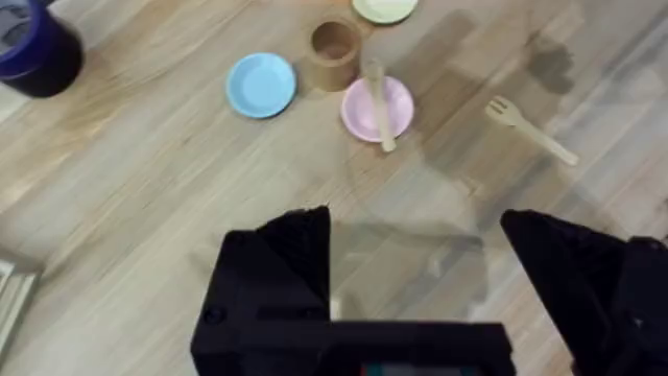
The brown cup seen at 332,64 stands 2.3 inches high.
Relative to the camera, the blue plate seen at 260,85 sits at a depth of 17.4 inches.
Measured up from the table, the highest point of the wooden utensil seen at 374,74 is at 0.7 inches.
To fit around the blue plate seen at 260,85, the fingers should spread 3.1 inches.
